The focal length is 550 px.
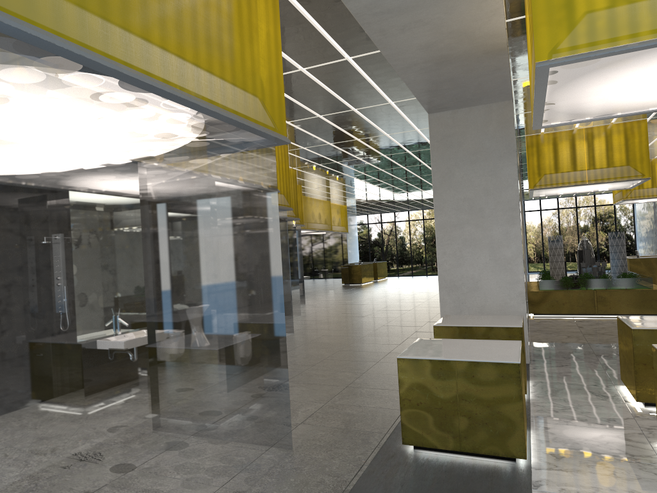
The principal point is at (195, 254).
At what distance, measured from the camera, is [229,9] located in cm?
574

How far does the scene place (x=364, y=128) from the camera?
1544cm

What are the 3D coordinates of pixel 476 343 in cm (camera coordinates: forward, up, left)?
(718, -117, -368)

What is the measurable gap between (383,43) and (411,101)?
18.6ft

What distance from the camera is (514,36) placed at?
30.0 feet

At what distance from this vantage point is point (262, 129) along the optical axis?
6.22 m

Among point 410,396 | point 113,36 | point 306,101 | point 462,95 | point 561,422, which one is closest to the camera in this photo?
point 113,36

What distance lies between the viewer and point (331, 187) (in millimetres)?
29000

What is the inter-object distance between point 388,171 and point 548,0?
63.6ft

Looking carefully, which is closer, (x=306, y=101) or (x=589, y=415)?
(x=589, y=415)

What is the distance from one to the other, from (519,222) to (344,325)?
811 cm

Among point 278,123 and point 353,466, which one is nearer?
point 353,466

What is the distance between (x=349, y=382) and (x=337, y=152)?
10.6 meters

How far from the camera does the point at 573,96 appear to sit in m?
6.52

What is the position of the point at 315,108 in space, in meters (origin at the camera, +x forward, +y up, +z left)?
(12.99, 3.48, -2.86)

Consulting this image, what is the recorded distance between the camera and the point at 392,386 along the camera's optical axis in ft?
32.3

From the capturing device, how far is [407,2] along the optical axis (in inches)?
256

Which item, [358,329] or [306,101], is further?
[358,329]

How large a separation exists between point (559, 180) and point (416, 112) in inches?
272

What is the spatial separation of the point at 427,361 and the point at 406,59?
15.6 ft

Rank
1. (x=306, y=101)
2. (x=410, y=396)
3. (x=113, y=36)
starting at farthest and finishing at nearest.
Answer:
1. (x=306, y=101)
2. (x=410, y=396)
3. (x=113, y=36)

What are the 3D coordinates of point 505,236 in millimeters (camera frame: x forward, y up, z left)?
(11255, 376, -6369)

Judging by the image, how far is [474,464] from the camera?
6.12 m
